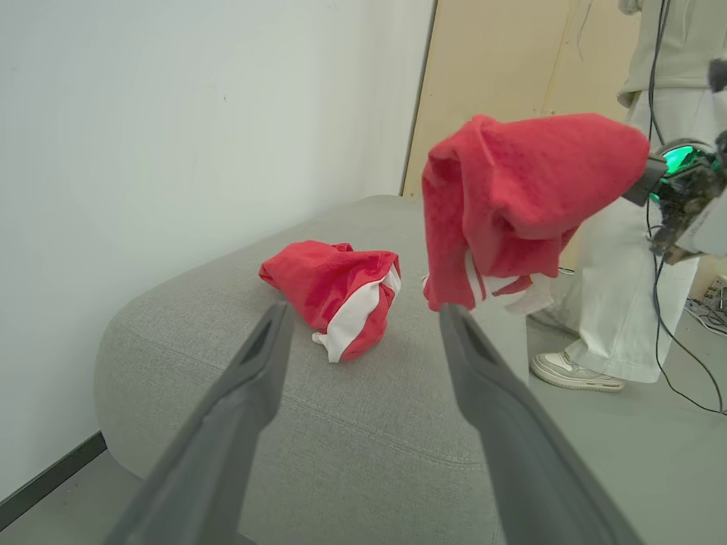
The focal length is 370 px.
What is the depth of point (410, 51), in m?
1.471
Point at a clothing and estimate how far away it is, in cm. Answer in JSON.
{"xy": [709, 25], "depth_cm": 62.0}
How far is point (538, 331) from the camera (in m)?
1.133
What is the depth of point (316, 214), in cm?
112.9
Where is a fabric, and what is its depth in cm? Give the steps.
Pixel: (339, 282)
Endpoints: (302, 316), (383, 251)
Span in pixels = √((383 - 302)² + (316 - 251)²) = 104 px
True span ≈ 12.2 cm
Depth = focal length · true span / span in pixels = 370 · 12.2 / 104 = 43.4 cm
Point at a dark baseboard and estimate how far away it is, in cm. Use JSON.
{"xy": [9, 509], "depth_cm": 48.5}
